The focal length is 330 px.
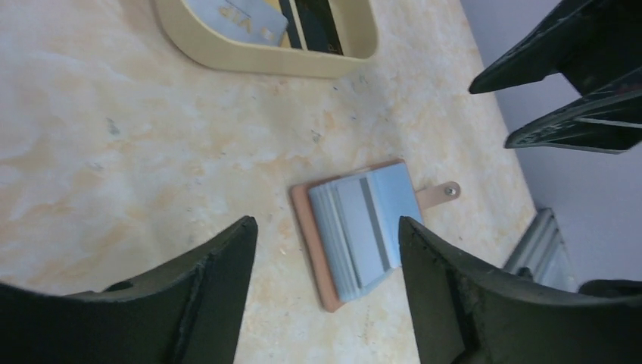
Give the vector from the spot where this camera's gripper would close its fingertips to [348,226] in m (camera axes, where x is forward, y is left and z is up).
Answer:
(0.117, -0.018, -0.016)

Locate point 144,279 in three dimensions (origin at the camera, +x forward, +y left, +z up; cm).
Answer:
(7.9, 4.4, -2.4)

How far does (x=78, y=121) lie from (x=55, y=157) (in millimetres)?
23

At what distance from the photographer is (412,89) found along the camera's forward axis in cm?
41.3

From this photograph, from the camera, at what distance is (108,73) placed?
7.70 inches

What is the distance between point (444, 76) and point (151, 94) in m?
0.40

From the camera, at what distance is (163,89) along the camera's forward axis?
0.706ft

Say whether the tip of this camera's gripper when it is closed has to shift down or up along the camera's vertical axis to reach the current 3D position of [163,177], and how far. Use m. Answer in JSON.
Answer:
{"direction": "up", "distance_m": 0.022}

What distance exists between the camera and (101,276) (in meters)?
0.17

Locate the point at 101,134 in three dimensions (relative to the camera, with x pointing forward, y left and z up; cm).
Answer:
(18.7, 13.0, 2.7)

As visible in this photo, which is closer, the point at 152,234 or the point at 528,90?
the point at 152,234

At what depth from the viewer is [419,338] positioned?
0.376 ft

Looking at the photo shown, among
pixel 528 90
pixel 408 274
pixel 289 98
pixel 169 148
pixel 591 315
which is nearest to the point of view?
pixel 591 315

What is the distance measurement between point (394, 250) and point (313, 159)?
114 millimetres

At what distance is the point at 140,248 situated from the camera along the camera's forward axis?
0.19 metres

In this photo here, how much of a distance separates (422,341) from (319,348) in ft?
0.54

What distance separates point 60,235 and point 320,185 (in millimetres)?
168

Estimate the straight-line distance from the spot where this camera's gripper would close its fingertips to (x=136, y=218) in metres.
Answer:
0.12

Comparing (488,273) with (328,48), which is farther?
(328,48)

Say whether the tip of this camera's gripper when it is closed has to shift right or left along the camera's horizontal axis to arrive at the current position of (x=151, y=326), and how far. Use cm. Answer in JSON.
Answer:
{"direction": "left", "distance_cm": 3.3}

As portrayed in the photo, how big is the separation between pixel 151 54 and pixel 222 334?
192 millimetres

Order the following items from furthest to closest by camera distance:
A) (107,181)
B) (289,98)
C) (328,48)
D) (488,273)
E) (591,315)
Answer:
1. (328,48)
2. (289,98)
3. (107,181)
4. (488,273)
5. (591,315)

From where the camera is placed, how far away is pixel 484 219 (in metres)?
0.47

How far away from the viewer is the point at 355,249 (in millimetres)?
266

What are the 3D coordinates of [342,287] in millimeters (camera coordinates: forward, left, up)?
(259, -13, -83)

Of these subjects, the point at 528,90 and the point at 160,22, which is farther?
the point at 528,90

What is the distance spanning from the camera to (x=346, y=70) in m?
0.30
